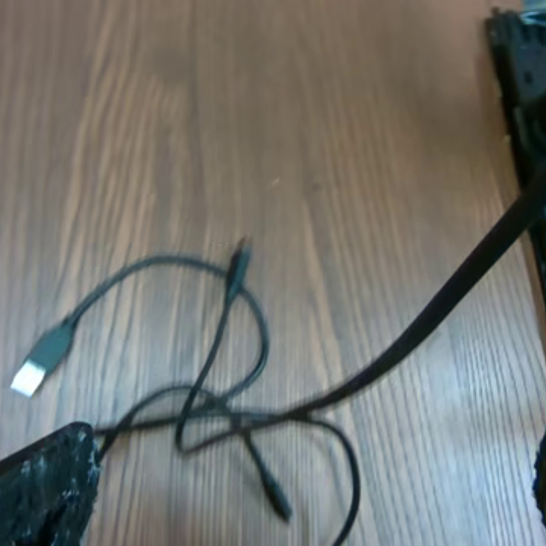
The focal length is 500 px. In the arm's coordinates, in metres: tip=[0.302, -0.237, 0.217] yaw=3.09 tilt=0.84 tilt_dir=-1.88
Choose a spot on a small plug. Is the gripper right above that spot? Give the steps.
Small plug: at (52, 348)
Where the gripper would land: (221, 449)
Offset right in the image ≈ -0.104 m
Offset up in the image ≈ 0.055 m
Image right, in the arm's axes = (cos(yaw), sin(yaw)) = (cos(3.09), sin(3.09)) = (-0.999, 0.052)
Image up, in the arm's axes = (-sin(yaw), cos(yaw)) = (-0.052, -0.999)
Move = offset right × image right + offset up × image up = -0.104 × (-0.999, 0.052) + 0.055 × (-0.052, -0.999) = (0.101, -0.060) m
Goal = tip + move = (0.302, -0.237) + (0.101, -0.060) = (0.403, -0.297) m
Length of the move = √(0.101² + (-0.060)²) = 0.117 m
Lined up (within 0.02 m)? 0.117 ≥ 0.02, so no
